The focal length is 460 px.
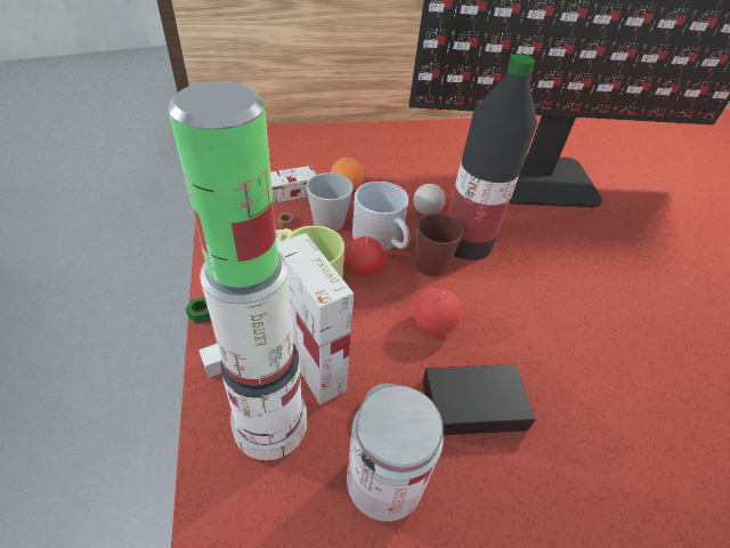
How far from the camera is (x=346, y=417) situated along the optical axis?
1.849 ft

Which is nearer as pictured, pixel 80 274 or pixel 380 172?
pixel 380 172

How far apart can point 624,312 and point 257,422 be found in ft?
1.89

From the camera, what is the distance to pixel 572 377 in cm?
62.7

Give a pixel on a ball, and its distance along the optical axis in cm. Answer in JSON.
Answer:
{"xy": [429, 199], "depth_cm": 81.0}

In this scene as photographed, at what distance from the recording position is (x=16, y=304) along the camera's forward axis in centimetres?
163.2

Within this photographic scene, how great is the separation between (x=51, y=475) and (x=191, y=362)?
3.240 ft

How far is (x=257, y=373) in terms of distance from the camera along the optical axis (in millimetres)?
406

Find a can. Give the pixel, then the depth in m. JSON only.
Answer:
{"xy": [252, 325], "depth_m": 0.359}

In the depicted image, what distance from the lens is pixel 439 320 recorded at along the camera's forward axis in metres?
0.62

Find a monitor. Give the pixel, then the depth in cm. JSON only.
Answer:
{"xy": [576, 71], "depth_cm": 79.3}

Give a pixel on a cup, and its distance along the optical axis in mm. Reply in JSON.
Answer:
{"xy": [432, 251], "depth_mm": 694}

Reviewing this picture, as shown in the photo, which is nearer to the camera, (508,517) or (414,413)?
(414,413)

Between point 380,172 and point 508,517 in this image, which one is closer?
point 508,517

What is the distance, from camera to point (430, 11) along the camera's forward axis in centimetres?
72.2

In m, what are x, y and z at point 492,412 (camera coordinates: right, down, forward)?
(0.150, 0.164, 0.547)

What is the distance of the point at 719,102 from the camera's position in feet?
2.75

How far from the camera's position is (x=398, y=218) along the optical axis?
72.9cm

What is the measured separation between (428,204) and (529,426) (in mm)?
407

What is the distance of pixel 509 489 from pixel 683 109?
29.92 inches

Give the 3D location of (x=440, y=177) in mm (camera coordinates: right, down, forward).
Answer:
(154, -196, 942)
